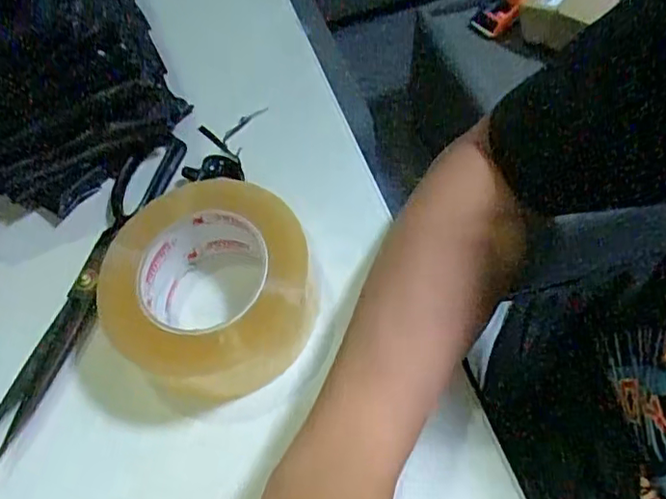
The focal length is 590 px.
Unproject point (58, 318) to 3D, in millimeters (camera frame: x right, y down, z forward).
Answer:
(-179, 45, 377)

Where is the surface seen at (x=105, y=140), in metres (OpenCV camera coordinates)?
(-0.162, -0.078, 0.415)

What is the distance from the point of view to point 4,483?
33.1 centimetres

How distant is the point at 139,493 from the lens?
0.328 m

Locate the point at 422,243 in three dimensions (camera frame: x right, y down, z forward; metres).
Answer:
(0.051, -0.004, 0.336)

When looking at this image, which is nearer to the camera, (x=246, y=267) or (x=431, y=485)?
(x=431, y=485)

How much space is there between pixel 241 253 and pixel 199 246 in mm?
28

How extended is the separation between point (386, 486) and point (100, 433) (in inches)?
7.16

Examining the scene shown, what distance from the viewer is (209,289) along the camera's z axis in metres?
0.386

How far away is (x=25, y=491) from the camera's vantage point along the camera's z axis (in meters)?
0.329

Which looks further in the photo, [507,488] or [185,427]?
[185,427]

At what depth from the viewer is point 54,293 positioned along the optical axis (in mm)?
392

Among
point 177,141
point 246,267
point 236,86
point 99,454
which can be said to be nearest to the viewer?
point 99,454

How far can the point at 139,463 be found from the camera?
335mm

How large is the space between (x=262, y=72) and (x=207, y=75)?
0.097 m

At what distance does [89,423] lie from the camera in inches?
13.60

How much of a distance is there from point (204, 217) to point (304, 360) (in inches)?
4.25

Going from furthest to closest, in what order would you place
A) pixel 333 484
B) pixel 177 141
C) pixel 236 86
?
pixel 236 86
pixel 177 141
pixel 333 484

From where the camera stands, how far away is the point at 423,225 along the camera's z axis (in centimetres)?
34.2

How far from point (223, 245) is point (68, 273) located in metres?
0.109

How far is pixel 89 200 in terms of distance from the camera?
1.410 ft

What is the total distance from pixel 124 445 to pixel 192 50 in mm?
408

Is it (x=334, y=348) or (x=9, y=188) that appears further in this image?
(x=9, y=188)
